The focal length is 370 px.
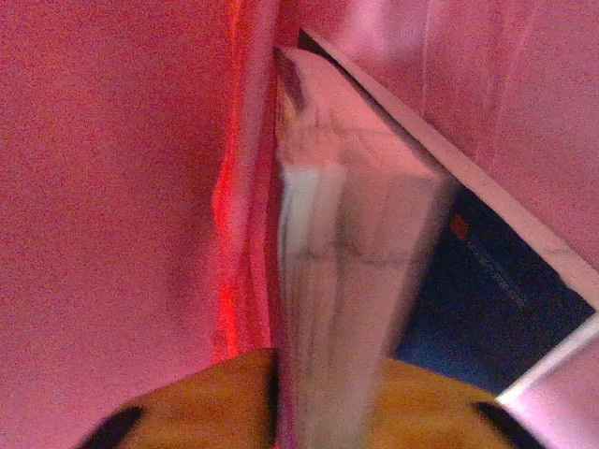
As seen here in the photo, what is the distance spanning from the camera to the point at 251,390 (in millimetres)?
68

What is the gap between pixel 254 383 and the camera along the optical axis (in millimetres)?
71

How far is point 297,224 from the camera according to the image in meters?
0.07

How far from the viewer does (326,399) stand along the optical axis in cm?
6.1

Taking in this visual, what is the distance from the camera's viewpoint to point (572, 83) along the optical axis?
73 mm

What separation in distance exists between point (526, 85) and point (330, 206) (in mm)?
54

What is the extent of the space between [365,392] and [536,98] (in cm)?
7.1

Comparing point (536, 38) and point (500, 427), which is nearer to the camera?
point (500, 427)

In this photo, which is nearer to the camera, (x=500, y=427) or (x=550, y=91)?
(x=500, y=427)

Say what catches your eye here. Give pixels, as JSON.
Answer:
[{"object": "flat dark-blue booklet", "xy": [489, 290]}]

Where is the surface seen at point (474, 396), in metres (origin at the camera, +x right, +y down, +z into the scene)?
(0.030, 0.030, 0.064)

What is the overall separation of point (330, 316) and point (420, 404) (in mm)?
23

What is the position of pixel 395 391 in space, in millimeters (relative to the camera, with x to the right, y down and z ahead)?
(18, 32, 69)

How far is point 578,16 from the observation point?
7.2 cm

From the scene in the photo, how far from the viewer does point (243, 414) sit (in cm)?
6.1

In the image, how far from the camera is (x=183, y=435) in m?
0.06
